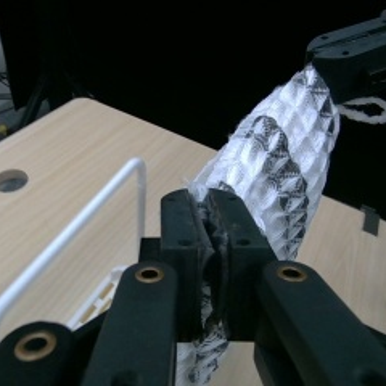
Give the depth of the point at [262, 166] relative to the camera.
About 14.4 cm
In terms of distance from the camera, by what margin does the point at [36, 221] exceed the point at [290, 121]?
About 28.8 cm
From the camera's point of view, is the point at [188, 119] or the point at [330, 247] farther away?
The point at [188, 119]
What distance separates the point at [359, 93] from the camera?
About 15.7 cm
